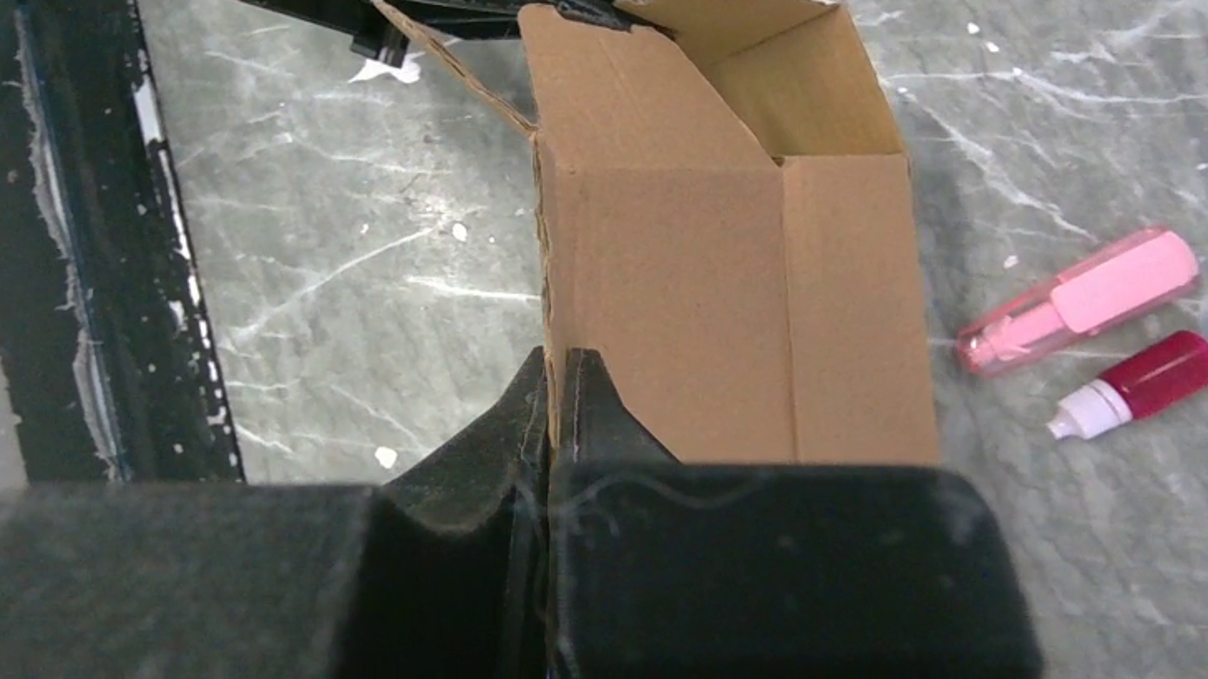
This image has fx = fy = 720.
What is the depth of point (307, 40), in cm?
33.9
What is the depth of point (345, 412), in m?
0.33
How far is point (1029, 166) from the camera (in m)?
0.28
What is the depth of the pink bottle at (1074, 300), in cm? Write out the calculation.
Real size ~ 2.4 cm
Opposite edges: (1061, 273), (1091, 334)
Size in the image = sqrt((1091 - 1061)**2 + (334 - 273)**2) = 68 px
Distance from the camera = focal length * real size / size in the image = 720 * 2.4 / 68 = 25.4 cm
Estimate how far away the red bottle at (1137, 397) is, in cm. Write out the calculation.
Real size ~ 2.0 cm
Opposite edges: (1120, 364), (1148, 417)
Size in the image = sqrt((1148 - 1120)**2 + (417 - 364)**2) = 60 px
Distance from the camera = focal length * real size / size in the image = 720 * 2.0 / 60 = 24.0 cm
